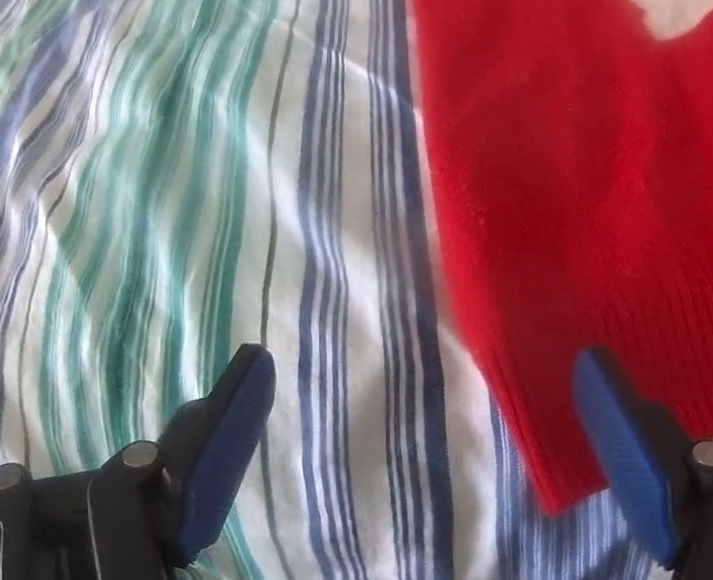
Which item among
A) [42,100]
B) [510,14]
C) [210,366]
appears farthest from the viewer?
[42,100]

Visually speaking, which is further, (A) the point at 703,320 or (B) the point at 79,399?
(B) the point at 79,399

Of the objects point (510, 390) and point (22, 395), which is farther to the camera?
point (22, 395)

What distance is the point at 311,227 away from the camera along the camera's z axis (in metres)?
0.175

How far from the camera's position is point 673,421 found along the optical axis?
0.077 meters

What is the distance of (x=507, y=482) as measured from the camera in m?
0.130

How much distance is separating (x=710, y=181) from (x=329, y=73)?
163 mm

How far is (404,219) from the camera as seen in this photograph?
0.551 ft

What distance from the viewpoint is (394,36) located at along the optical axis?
0.209 meters

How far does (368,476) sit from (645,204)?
0.124 meters

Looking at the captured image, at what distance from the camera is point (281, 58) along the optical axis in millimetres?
217

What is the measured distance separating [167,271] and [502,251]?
12.0 centimetres

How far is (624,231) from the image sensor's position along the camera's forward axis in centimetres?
14.3

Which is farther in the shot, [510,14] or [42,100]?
[42,100]

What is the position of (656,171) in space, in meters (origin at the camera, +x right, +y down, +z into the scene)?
(0.104, -0.039, 0.149)

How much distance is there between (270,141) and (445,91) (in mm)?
73

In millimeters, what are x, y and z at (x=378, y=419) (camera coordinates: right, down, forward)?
(6, 38, 143)

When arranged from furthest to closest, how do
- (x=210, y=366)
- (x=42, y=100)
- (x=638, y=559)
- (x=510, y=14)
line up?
(x=42, y=100)
(x=510, y=14)
(x=210, y=366)
(x=638, y=559)

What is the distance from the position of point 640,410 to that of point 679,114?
0.136 metres

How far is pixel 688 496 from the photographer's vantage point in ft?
0.203

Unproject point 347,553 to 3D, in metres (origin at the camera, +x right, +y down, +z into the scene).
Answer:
(-0.005, 0.082, 0.141)

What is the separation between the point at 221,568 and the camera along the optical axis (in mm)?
157

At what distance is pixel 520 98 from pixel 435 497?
0.145 metres
